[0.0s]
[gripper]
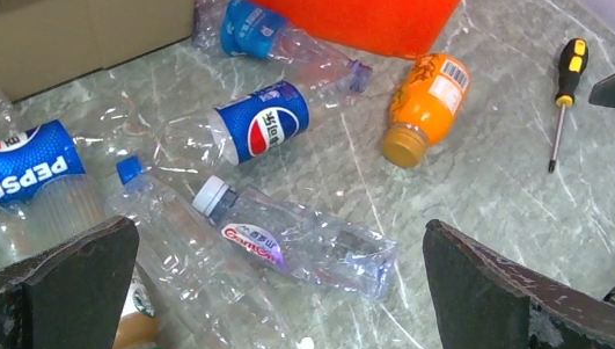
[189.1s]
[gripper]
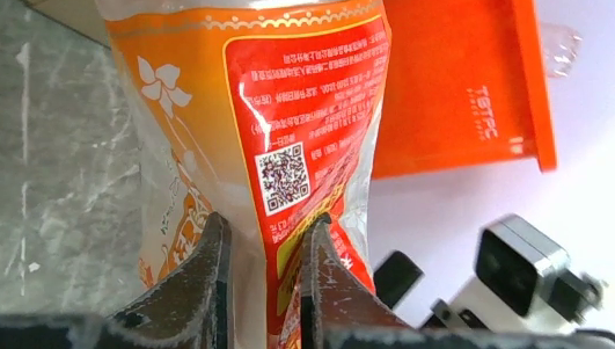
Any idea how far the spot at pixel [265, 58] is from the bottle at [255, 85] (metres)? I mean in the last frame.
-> 0.007 m
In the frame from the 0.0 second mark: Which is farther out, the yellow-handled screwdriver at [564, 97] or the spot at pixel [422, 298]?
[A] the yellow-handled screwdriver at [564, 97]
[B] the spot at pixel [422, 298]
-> [A] the yellow-handled screwdriver at [564, 97]
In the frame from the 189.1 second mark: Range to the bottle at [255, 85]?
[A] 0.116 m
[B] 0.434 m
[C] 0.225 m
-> [A] 0.116 m
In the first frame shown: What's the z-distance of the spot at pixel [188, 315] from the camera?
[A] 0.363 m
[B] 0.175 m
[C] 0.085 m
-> [A] 0.363 m
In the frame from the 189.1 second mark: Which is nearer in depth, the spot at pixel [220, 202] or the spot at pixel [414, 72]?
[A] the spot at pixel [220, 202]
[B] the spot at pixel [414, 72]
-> [A] the spot at pixel [220, 202]
